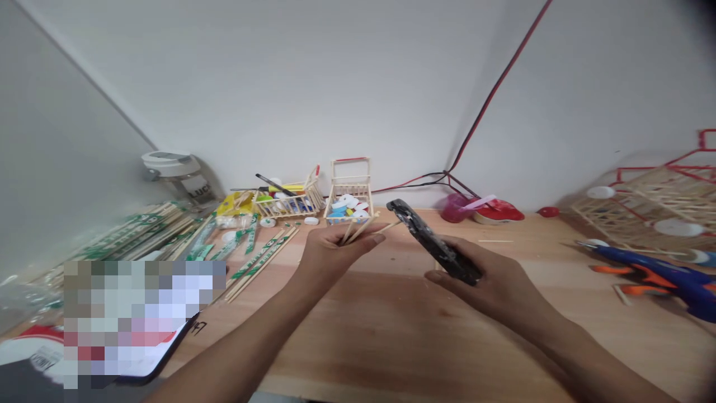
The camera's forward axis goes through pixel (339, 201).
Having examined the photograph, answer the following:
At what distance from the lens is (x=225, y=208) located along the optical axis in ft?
1.36

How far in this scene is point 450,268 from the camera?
0.19 meters

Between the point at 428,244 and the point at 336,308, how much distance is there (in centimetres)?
18.4

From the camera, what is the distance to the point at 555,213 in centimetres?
41.1

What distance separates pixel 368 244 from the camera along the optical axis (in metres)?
0.21

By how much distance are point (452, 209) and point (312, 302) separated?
0.37 m

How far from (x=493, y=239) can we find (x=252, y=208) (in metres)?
0.53

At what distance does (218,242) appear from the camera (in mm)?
370

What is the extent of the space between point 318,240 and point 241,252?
0.765ft

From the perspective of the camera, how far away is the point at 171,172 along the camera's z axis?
1.153 feet

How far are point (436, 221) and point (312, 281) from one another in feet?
1.16

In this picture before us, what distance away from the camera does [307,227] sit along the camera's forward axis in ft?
1.31

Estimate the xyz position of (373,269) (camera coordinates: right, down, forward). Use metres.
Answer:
(0.060, 0.159, 0.312)

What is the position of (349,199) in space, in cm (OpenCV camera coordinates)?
(2.2, -0.5, 38.2)

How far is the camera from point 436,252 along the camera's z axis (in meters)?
0.19

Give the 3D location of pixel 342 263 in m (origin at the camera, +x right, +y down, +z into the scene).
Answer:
(0.003, 0.089, 0.192)

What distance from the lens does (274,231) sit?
39.6 centimetres
